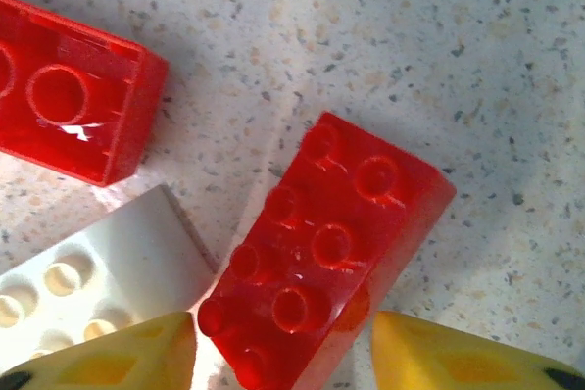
Viewed from the camera, which direction does the red lego at (330, 244) move if it trades places with the white lego at (80, 283): right or left?
left

An arrow drawn on the photo from the white lego at (80, 283) to the red lego at (330, 244) points which way horizontally, right or left?
right

